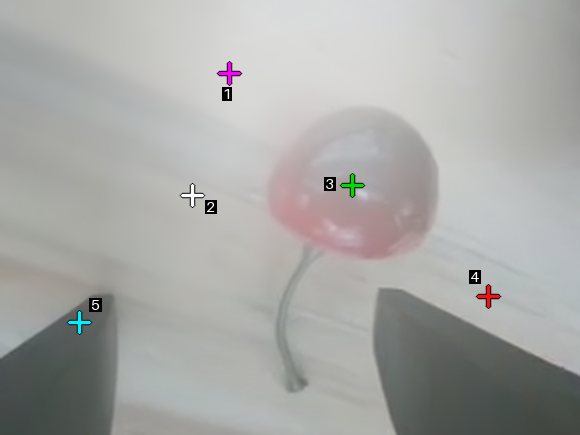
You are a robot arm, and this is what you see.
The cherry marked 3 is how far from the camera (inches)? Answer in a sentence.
The camera's distance to the cherry marked 3 comes out to 3.7 in.
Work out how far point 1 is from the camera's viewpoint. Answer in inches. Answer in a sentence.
The z-distance from the camera to point 1 is 4.0 in.
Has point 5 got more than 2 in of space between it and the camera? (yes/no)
yes
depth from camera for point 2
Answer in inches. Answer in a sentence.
The z-distance from the camera to point 2 is 4.2 in.
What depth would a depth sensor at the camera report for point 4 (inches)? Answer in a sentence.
Relative to the camera, point 4 sits at a depth of 5.0 in.
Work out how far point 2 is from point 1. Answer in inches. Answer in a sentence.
A straight line from point 2 to point 1 would be 0.8 in long.
